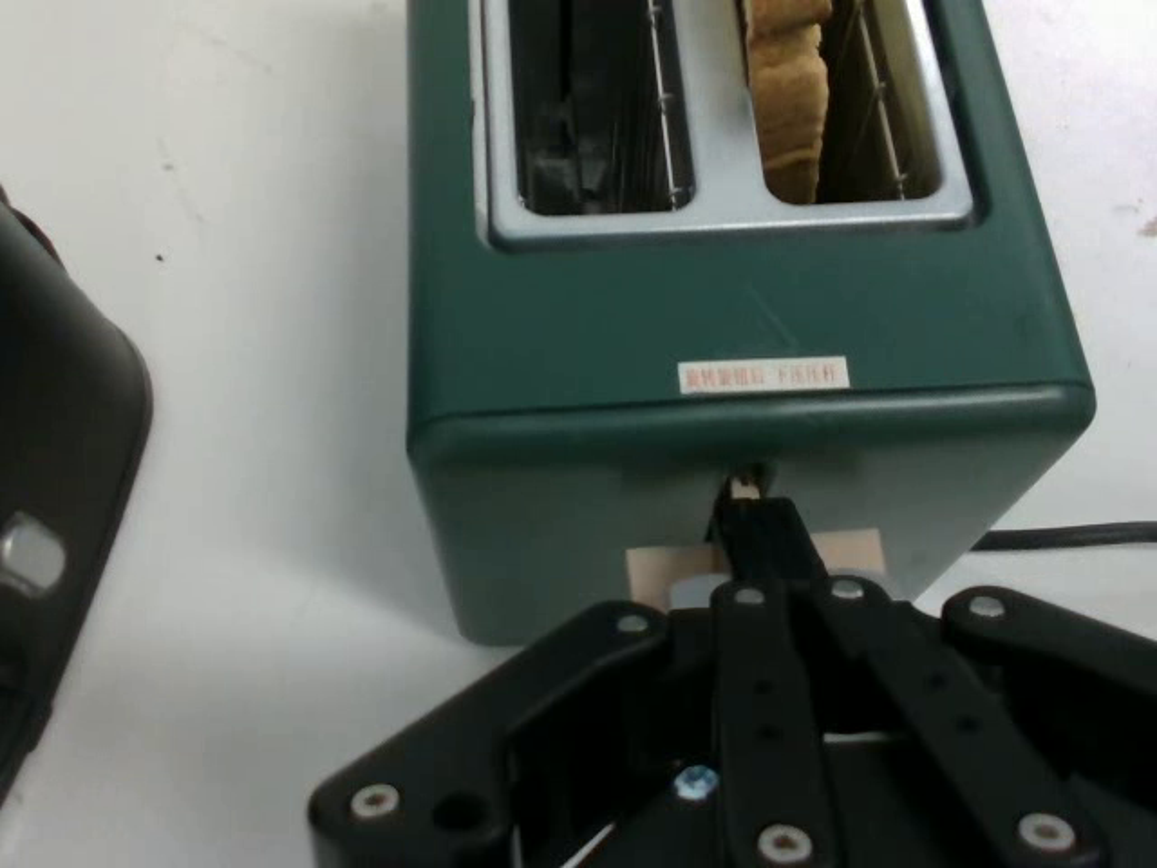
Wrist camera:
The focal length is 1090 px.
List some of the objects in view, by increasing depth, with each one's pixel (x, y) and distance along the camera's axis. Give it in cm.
1. black plastic object: [1013, 689], 14.1 cm
2. green toaster: [617, 322], 19.7 cm
3. bread slice: [789, 87], 21.6 cm
4. black plastic object: [76, 402], 30.9 cm
5. black plastic object: [991, 537], 34.3 cm

